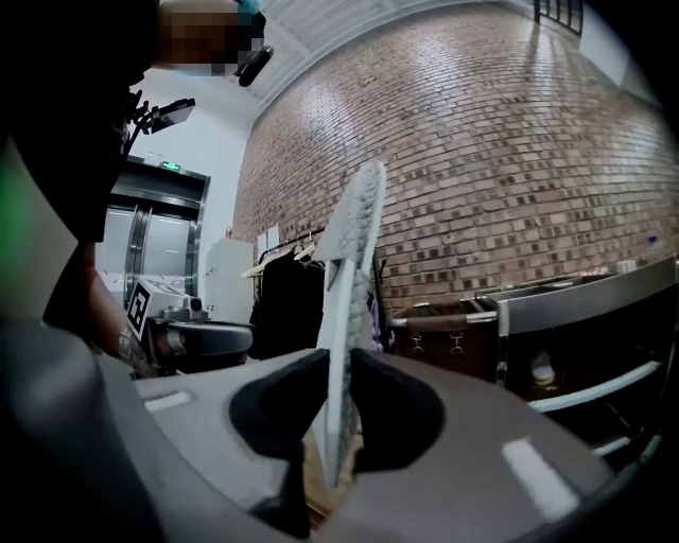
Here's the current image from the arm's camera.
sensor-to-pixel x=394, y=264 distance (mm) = 882
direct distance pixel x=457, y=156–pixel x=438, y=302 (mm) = 830
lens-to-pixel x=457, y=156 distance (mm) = 676
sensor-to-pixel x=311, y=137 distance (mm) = 1387
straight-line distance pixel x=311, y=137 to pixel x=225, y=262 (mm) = 1635
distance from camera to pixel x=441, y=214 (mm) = 740
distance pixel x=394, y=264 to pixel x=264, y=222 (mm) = 1564
